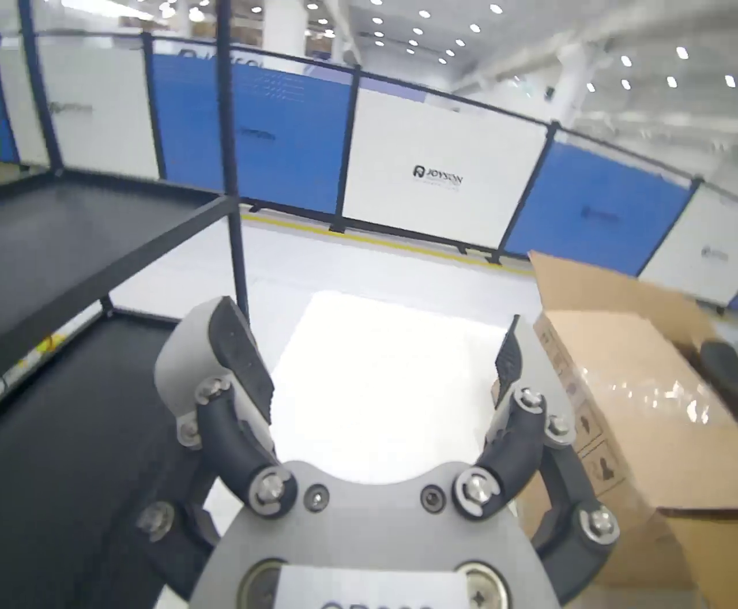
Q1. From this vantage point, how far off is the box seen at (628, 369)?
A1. Depth: 25.2 cm.

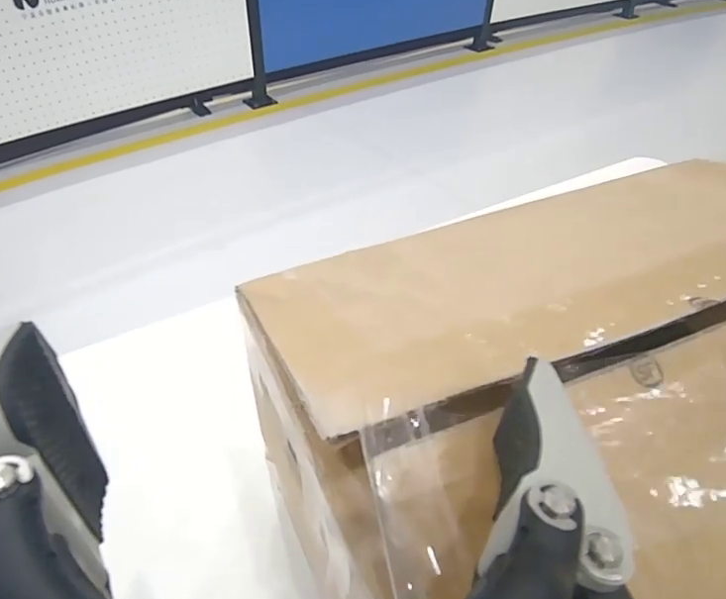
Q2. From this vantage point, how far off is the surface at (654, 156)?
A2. Depth: 207.0 cm.

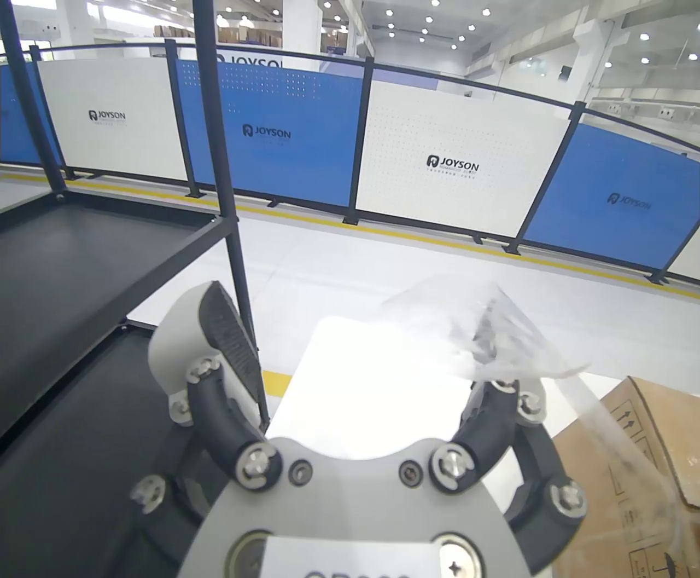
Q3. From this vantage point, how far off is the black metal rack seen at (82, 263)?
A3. Depth: 30.1 cm.

